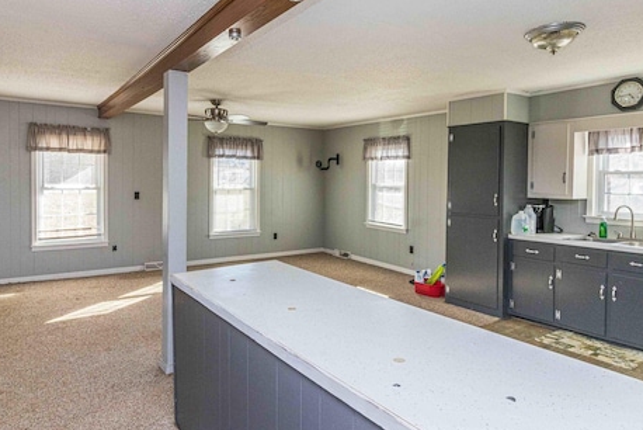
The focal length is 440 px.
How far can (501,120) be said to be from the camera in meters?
4.48

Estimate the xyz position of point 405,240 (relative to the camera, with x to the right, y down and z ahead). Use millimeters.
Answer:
(1232, 376, 6581)

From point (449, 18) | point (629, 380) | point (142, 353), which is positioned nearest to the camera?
point (629, 380)

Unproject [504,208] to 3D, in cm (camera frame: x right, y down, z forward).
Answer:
(186, -7, 453)

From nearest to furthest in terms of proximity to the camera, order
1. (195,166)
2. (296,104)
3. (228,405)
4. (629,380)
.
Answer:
(629,380), (228,405), (296,104), (195,166)

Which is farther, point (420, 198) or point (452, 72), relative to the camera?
point (420, 198)

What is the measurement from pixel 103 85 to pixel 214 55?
2265 millimetres

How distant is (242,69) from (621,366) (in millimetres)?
3825

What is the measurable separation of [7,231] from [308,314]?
5.34 m

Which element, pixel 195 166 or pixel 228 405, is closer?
pixel 228 405

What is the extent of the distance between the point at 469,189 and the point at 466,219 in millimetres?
342

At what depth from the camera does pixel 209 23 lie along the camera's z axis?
2.45 m

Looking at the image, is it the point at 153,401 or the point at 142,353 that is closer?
the point at 153,401

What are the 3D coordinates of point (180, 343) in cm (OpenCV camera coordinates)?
(-79, 72, 248)

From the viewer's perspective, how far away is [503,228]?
179 inches

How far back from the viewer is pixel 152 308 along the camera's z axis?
467 centimetres

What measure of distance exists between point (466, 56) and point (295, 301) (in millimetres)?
2393

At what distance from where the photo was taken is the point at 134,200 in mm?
6259

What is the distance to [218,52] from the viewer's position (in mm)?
2781

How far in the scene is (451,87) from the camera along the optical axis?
14.4ft

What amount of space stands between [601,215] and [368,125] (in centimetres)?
368

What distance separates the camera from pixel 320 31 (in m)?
2.80

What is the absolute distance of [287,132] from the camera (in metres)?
7.64
